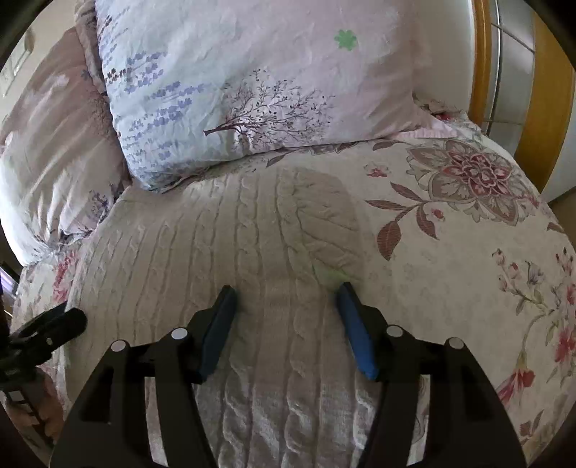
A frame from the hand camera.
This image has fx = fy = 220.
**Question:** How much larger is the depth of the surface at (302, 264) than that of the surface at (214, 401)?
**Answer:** 5.5 cm

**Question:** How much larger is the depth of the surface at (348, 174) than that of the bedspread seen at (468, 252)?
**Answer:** 8.0 cm

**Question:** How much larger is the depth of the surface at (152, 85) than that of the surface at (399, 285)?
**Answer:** 3.0 cm

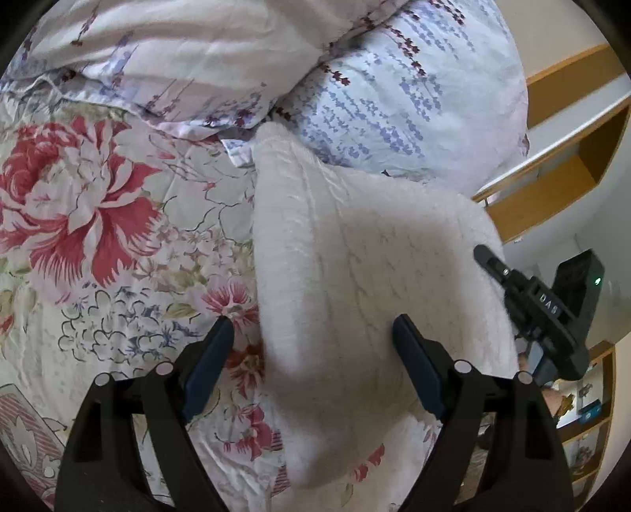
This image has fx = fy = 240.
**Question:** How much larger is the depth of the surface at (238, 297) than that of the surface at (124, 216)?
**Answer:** 3.7 cm

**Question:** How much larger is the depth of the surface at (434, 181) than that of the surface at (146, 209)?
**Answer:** 21.0 cm

